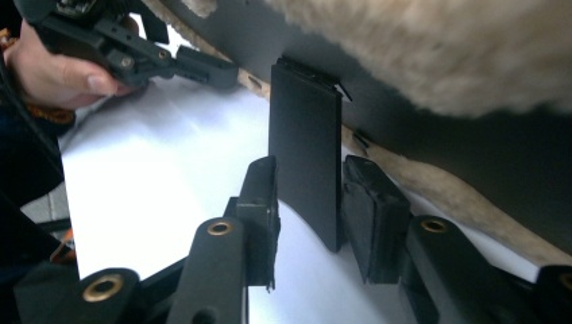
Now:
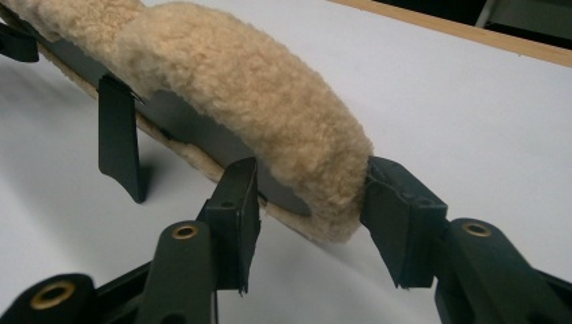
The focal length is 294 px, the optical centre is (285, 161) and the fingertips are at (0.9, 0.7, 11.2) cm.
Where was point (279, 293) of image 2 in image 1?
out of view
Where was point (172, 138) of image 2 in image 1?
[373, 143]
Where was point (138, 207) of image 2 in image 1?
[331, 257]
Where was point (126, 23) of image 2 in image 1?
out of view
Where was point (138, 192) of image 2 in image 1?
[336, 237]
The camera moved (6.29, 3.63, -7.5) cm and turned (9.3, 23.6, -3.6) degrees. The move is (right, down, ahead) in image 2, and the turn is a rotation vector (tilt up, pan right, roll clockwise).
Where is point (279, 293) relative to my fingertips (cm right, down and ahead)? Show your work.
In image 1: out of view, so can't triangulate
Depth ≈ 15.4 cm
Right of the camera = (x − centre x) × depth ÷ focal length = (279 − 285) × 15.4 ÷ 294 = -0.3 cm
Down from the camera = (y − centre y) × depth ÷ focal length = (293 − 161) × 15.4 ÷ 294 = 6.9 cm
From the fingertips = (right, down, depth) − fingertips = (-0.3, 6.9, 15.4) − (0.9, 0.7, 11.2) = (-1.2, 6.2, 4.2) cm
Would the fingertips close on that exact spot? no
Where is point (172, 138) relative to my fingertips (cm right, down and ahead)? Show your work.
In image 1: (373, 143)
Lens distortion: small
Without the rotation = (373, 143) rotated by (-9.3, -23.6, 3.6) degrees = (249, 193)
Parallax in x = 249 − 172 = 77 px
Pixels from centre = 249 − 285 = -36 px
Depth = (focal length × move right − pixels from centre × move ahead) ÷ parallax = (294 × 6.29 − (-36) × (-7.5)) ÷ 77 = (1849.26 − 270) ÷ 77 = 1579.26 ÷ 77 = 20.5 cm
Right of the camera = (x − centre x) × depth ÷ focal length = (172 − 285) × 20.5 ÷ 294 = -7.9 cm
Down from the camera = (y − centre y) × depth ÷ focal length = (138 − 161) × 20.5 ÷ 294 = -1.6 cm
From the fingertips = (right, down, depth) − fingertips = (-7.9, -1.6, 20.5) − (0.9, 0.7, 11.2) = (-8.8, -2.3, 9.3) cm
Would the fingertips close on that exact spot? no
